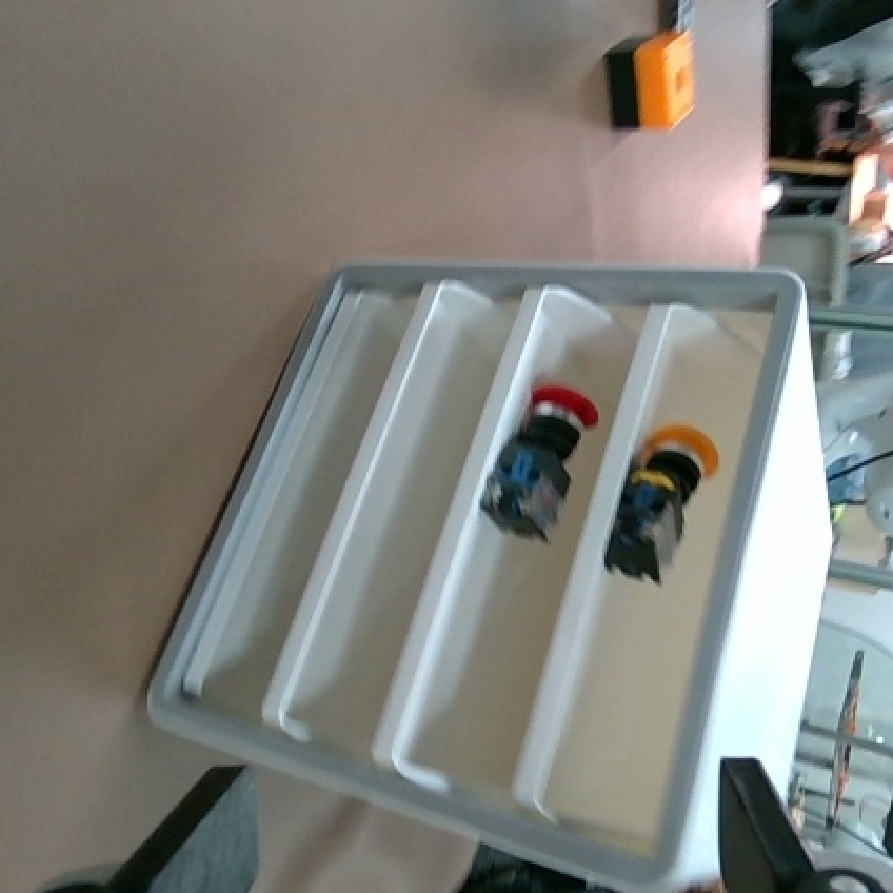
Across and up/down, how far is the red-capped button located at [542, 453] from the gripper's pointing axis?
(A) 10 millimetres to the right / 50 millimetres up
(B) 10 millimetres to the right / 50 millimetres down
(A) 10 millimetres to the right / 50 millimetres up
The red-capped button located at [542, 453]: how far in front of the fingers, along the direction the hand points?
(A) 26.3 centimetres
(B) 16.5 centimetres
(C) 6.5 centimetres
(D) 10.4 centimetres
(A) 26.3 centimetres
